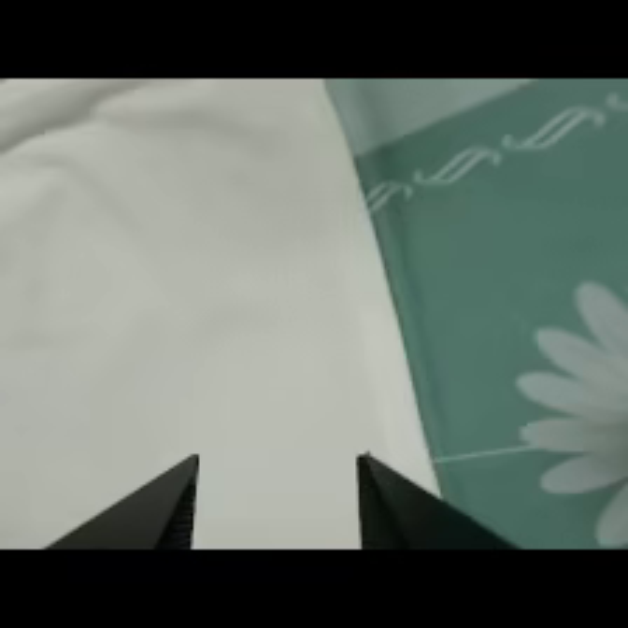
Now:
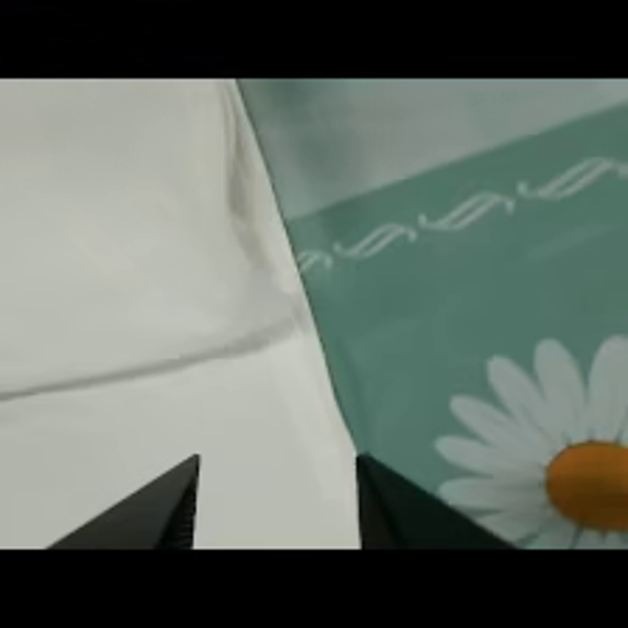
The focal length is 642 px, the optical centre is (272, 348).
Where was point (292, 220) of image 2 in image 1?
[364, 154]
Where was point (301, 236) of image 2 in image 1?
[371, 169]
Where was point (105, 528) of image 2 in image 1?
on the gripper
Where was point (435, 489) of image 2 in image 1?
[511, 431]
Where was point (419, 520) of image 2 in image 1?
on the gripper
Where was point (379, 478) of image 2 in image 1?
on the gripper
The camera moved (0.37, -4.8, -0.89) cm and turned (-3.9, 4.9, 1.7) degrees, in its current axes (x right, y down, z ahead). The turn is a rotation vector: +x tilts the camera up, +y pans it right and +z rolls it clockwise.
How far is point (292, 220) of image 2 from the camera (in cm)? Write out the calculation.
In image 1: (364, 154)
Lens distortion: small
Without the rotation = (364, 154) rotated by (3.9, -4.9, -1.7) degrees = (303, 105)
Parallax in y = 105 - 220 = -115 px
Pixels from centre = 105 - 348 = -243 px
Depth = (focal length × move down - pixels from centre × move ahead) / parallax = (642 × (-4.8) - (-243) × (-0.89)) / (-115) = (-3081.6 - 216.27) / (-115) = -3297.87 / (-115) = 28.7 cm
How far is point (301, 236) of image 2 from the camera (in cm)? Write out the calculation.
In image 1: (371, 169)
Lens distortion: small
Without the rotation = (371, 169) rotated by (3.9, -4.9, -1.7) degrees = (311, 121)
Parallax in y = 121 - 236 = -115 px
Pixels from centre = 121 - 348 = -227 px
Depth = (focal length × move down - pixels from centre × move ahead) / parallax = (642 × (-4.8) - (-227) × (-0.89)) / (-115) = (-3081.6 - 202.03) / (-115) = -3283.63 / (-115) = 28.6 cm
